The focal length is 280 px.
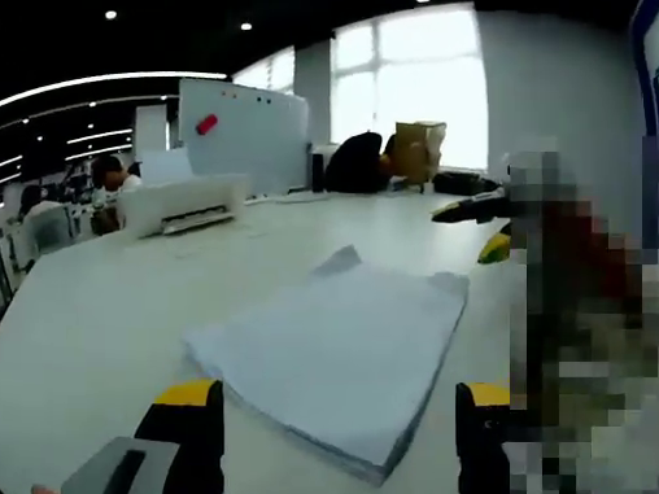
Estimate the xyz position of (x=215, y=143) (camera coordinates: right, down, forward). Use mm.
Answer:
(-534, -493, 1149)

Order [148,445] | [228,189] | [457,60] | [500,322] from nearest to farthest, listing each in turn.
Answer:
[148,445] < [500,322] < [228,189] < [457,60]

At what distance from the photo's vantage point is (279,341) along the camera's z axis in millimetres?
251

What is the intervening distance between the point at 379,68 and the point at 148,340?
3169mm

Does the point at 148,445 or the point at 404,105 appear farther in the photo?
the point at 404,105

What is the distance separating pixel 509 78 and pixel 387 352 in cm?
264.7

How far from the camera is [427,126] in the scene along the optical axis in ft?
5.04

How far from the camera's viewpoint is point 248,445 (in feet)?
0.45

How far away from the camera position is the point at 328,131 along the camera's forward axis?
310.6cm

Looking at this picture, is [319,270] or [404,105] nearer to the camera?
[319,270]

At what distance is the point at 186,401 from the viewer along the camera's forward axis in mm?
79

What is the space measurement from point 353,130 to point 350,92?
1.565 ft

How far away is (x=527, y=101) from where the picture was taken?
5.382ft

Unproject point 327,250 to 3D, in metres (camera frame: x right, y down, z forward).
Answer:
(-0.004, 0.007, 0.519)

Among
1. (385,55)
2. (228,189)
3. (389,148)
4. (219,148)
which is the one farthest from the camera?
(385,55)

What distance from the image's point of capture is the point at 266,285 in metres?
0.37

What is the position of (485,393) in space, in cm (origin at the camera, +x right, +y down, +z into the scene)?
(6.1, 5.6, 8.2)

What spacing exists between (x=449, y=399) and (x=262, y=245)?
1.560 feet

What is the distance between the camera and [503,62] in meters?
1.66

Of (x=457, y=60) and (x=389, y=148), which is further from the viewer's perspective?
(x=457, y=60)

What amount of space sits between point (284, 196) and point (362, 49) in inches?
96.41

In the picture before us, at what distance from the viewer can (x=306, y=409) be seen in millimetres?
171

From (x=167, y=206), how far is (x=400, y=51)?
9.217ft
